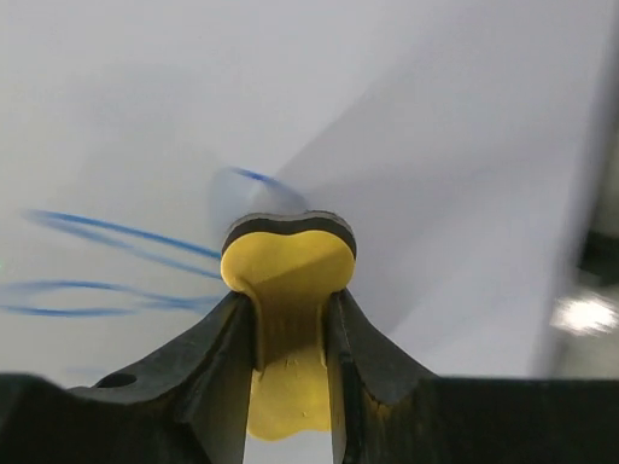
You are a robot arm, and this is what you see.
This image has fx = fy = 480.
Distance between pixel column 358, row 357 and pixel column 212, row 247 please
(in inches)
The distance is about 3.1 in.
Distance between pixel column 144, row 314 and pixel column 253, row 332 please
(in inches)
The distance is about 1.9 in.
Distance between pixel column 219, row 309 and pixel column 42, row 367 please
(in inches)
The distance is about 3.3 in.
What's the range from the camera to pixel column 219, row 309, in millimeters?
119 mm or so.
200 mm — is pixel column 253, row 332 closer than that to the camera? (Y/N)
Y
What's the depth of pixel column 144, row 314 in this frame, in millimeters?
Estimated at 159 mm.
